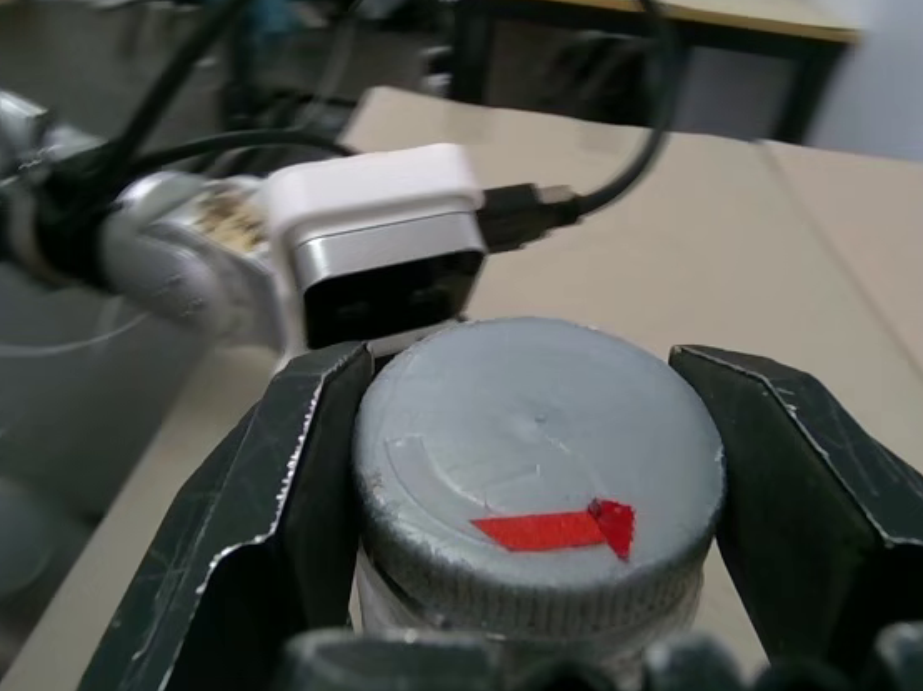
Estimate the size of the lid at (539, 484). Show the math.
Physical span: about 4.2 cm
Endpoints: (353, 458), (718, 510)
Apparent span = sqrt((718 - 353)^2 + (510 - 458)^2) = 369 px
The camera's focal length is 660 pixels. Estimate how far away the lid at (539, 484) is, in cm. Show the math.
Distance from the camera = focal length * physical span / apparent span = 660 * 4.2 / 369 = 7.5 cm
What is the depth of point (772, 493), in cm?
7.1
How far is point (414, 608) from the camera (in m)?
0.072
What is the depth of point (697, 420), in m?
0.083
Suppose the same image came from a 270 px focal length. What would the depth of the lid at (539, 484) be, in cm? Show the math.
Distance from the camera = focal length * physical span / apparent span = 270 * 4.2 / 369 = 3.1 cm
